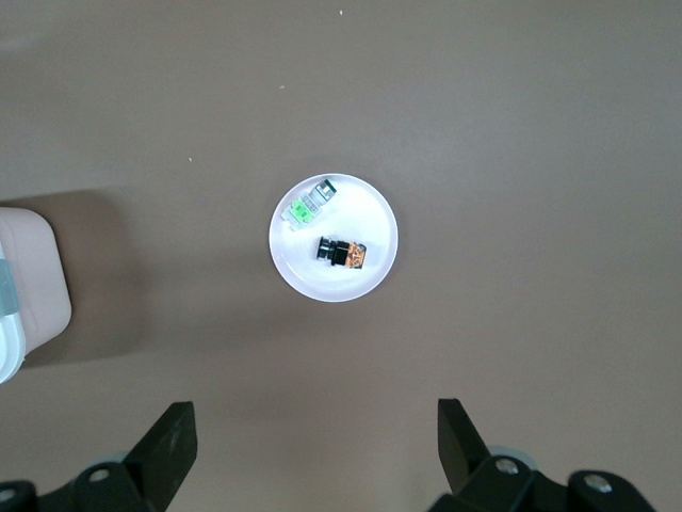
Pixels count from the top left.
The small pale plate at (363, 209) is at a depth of six hundred millimetres.
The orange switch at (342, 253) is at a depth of five hundred eighty-four millimetres.
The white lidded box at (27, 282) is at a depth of five hundred nineteen millimetres.
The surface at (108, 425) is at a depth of six hundred fifty-six millimetres.
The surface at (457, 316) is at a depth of six hundred twenty-five millimetres.
